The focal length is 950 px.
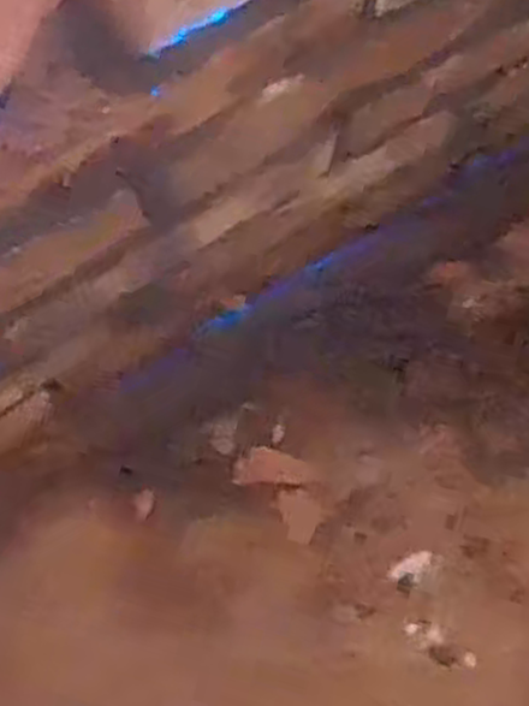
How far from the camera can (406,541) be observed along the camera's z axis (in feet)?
2.241

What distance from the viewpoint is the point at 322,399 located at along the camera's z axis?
70.9 cm

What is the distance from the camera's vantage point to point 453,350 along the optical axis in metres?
0.729

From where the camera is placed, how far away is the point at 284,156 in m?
0.538

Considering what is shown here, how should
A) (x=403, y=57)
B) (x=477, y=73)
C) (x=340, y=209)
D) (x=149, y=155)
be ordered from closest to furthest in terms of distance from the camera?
(x=149, y=155), (x=403, y=57), (x=477, y=73), (x=340, y=209)

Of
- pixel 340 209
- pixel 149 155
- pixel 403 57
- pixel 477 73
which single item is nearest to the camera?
pixel 149 155

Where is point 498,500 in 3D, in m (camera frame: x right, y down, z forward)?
(0.167, 0.104, 0.699)

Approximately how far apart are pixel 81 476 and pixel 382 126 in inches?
12.34

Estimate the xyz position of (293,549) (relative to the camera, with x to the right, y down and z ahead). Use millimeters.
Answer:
(20, 132, 663)

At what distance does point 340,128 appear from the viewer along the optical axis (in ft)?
1.819

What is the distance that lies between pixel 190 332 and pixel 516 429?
9.96 inches

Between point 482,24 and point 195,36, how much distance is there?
0.821 feet

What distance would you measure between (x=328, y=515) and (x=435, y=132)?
0.276m

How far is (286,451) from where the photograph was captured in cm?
69.6

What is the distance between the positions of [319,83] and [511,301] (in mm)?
312

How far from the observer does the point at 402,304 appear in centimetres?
73.0

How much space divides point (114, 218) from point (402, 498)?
331 mm

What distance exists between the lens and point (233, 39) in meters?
0.397

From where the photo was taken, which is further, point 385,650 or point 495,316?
point 495,316

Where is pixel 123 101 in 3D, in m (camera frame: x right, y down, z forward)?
(-0.060, -0.106, 0.391)

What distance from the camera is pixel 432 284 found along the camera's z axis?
0.734m

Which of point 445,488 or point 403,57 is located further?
point 445,488

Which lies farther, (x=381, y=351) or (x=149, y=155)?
(x=381, y=351)
